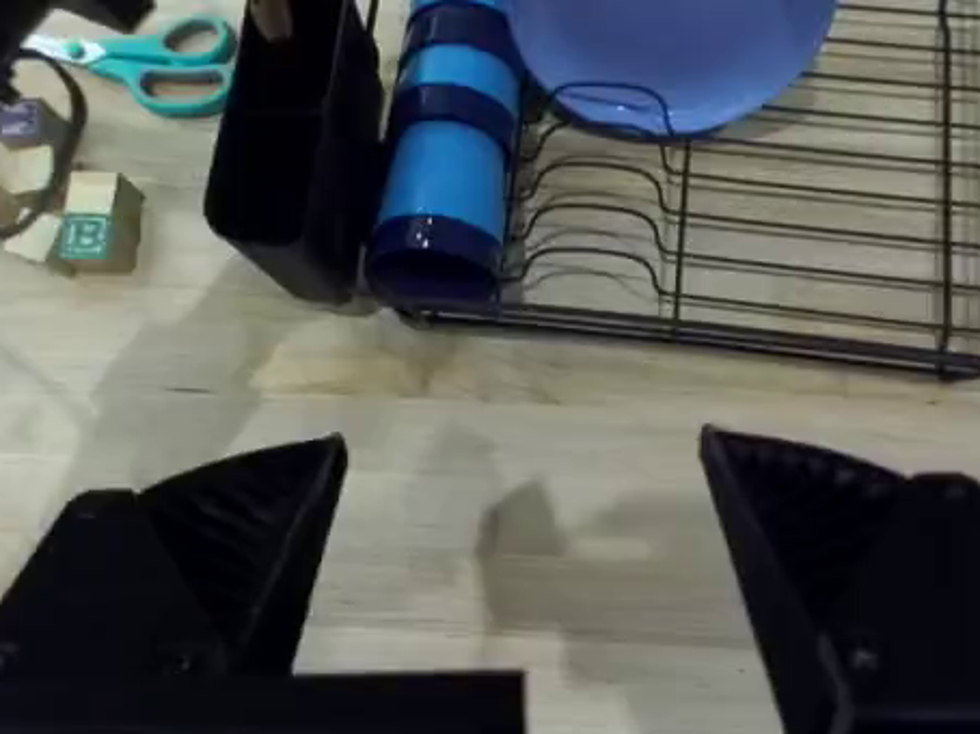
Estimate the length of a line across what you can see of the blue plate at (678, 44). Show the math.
True size ~ 15.9 cm
Edges: (529, 69), (804, 69)
Size in pixels = 804 - 529 = 275 px
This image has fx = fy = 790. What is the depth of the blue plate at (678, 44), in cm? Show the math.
Distance from the camera = focal length * true size / size in pixels = 790 * 15.9 / 275 = 45.7 cm
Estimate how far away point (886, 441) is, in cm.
47.3
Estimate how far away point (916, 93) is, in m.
0.529
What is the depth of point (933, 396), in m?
0.478
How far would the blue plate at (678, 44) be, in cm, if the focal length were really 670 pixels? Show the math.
Distance from the camera = focal length * true size / size in pixels = 670 * 15.9 / 275 = 38.7 cm
